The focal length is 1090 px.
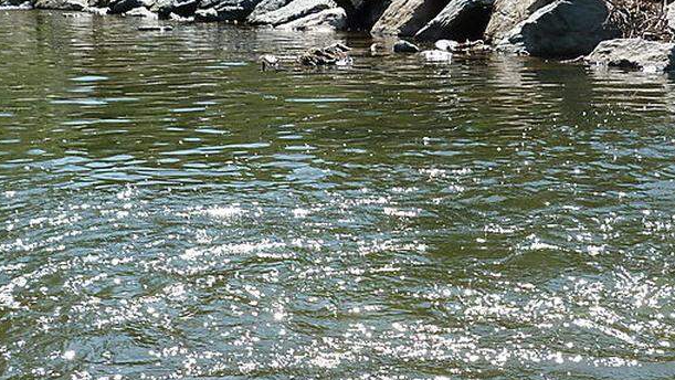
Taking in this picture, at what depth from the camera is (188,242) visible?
4.82 metres

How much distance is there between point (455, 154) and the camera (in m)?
6.78

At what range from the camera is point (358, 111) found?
8.60 metres

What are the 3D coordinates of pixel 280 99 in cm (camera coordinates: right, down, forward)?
(-47, -75, 920)

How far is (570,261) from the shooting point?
14.6ft

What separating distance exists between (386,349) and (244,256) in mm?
1195

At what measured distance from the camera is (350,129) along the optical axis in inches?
304

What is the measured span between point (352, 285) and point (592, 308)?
92 centimetres

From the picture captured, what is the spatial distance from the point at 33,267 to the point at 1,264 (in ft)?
0.48

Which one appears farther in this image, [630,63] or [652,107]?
[630,63]

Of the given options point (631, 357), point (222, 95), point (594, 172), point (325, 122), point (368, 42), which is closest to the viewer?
point (631, 357)

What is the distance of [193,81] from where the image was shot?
1050 centimetres

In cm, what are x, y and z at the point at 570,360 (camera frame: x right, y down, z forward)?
(74, 54, 342)

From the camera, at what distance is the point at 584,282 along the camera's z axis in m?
4.17

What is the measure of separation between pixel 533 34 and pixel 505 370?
32.5ft

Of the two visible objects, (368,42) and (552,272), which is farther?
(368,42)

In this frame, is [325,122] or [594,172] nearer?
[594,172]

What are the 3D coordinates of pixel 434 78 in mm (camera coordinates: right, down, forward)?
(949, -1084, 10607)

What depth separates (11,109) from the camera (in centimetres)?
864

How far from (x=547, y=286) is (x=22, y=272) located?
6.70ft

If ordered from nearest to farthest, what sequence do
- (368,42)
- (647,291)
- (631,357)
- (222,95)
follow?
(631,357)
(647,291)
(222,95)
(368,42)

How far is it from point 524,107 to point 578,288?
4763mm

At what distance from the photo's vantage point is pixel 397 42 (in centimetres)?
1376
